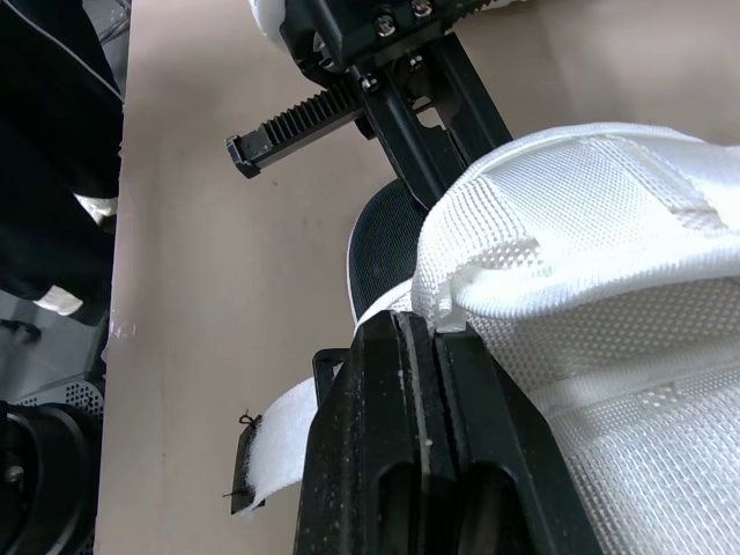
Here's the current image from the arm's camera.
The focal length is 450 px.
Which is further into the scene, the spot at pixel (453,195) or the spot at pixel (355,113)?
1. the spot at pixel (355,113)
2. the spot at pixel (453,195)
Answer:
1
whats closer to the camera the spot at pixel (165,66) or the spot at pixel (222,213)
1. the spot at pixel (165,66)
2. the spot at pixel (222,213)
Answer:
2
Could you estimate how far the spot at pixel (596,402) is from the camera?
1. 8.9 cm
2. 13.7 cm
Answer:
1
What is the distance between the camera and the spot at pixel (200,347)?
1. 77.0 cm
2. 37.0 cm
3. 17.7 cm
4. 8.5 cm
Answer:
3
What distance separates the spot at pixel (245,334) from the camera?
1. 17.3 cm
2. 11.9 cm
Answer:
1
